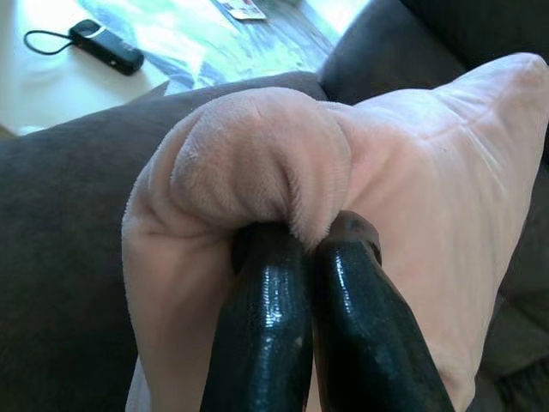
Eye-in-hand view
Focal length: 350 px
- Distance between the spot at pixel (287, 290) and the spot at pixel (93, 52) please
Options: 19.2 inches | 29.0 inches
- 29.0 inches
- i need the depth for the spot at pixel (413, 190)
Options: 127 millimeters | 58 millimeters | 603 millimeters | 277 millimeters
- 127 millimeters
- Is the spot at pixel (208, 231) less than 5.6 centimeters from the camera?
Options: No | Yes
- No
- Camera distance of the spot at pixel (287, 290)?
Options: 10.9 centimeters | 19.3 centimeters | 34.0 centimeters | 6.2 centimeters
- 6.2 centimeters
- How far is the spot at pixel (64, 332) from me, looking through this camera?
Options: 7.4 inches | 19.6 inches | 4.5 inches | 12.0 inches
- 7.4 inches
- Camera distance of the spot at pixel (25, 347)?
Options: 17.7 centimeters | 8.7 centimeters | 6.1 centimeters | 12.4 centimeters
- 17.7 centimeters
